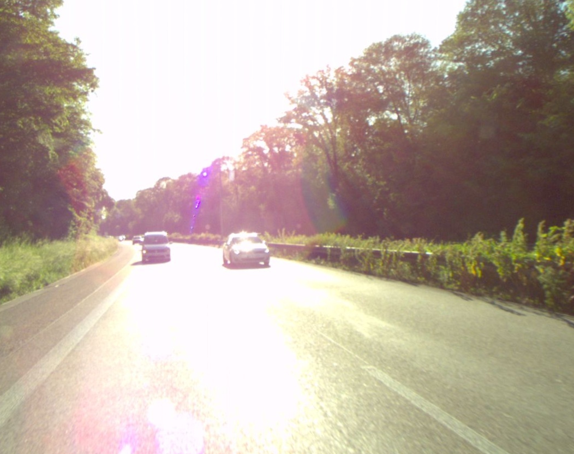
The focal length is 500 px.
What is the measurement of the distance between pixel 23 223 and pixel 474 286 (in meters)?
25.8

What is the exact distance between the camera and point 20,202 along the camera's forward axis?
26555mm

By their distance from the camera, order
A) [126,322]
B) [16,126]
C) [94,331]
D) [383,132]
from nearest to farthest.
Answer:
[94,331] → [126,322] → [16,126] → [383,132]

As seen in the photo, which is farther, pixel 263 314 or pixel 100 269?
pixel 100 269

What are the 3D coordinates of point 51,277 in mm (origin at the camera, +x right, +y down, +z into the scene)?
(-8898, 1903, 17287)

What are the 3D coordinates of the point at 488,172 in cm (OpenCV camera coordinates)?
(1353, -379, 3868)

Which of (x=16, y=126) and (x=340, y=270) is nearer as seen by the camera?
(x=340, y=270)

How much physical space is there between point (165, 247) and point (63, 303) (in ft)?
54.7

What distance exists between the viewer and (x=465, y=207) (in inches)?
1666

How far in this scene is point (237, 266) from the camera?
84.4 feet

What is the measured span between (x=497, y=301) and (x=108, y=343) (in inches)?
301

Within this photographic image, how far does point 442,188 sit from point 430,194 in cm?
382

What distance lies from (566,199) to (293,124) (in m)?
47.8

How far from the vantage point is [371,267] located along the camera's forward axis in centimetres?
1641

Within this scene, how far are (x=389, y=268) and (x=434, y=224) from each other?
3214cm

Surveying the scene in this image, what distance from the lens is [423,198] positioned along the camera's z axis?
48574mm

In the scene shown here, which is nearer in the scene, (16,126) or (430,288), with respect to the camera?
(430,288)

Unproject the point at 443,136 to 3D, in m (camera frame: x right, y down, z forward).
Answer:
(13.05, -7.86, 47.52)

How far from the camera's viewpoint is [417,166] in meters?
50.2

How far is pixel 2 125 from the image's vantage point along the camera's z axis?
21.9 m

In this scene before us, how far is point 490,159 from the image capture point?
38.9 metres

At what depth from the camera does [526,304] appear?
10141 mm

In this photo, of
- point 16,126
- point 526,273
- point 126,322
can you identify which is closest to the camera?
point 126,322
